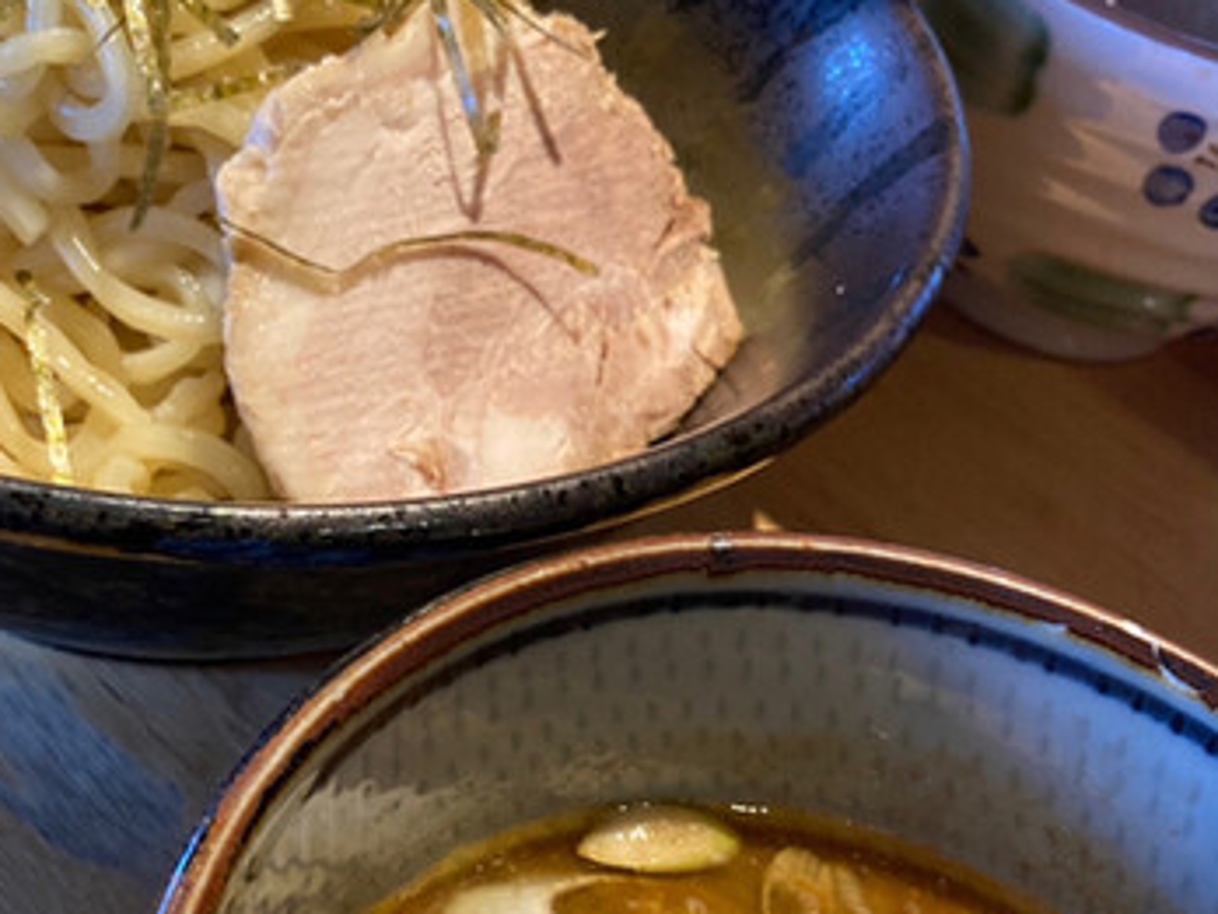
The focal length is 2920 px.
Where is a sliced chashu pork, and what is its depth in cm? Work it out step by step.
Pixel: (463, 299)
Opposite edges: (232, 299), (708, 236)
Size in the image = √((708 − 232)² + (299 − 236)²) = 480 px
True size ≈ 7.0 cm
Depth = focal length × true size / size in the image = 2920 × 7.0 / 480 = 42.6 cm
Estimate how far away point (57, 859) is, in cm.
40.1
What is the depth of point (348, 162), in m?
0.424
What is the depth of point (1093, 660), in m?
0.337
